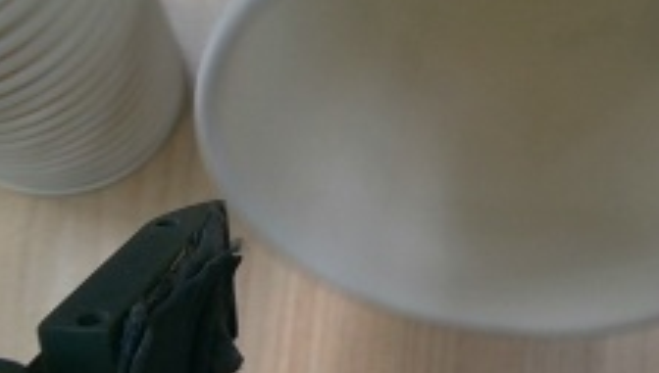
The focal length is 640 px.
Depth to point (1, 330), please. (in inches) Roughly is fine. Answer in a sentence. The camera is separated from point (1, 330) by 7 in.
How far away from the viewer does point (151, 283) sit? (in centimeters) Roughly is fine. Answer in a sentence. Along the camera's viewing axis, point (151, 283) is 7 cm out.
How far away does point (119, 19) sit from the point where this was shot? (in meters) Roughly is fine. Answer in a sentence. Point (119, 19) appears at a camera distance of 0.15 m.
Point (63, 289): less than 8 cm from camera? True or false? false
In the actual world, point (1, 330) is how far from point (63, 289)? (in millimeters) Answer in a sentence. The distance separating point (1, 330) and point (63, 289) is roughly 19 mm.
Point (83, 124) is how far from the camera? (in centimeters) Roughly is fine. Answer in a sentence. The distance between the lens and point (83, 124) is 16 cm.
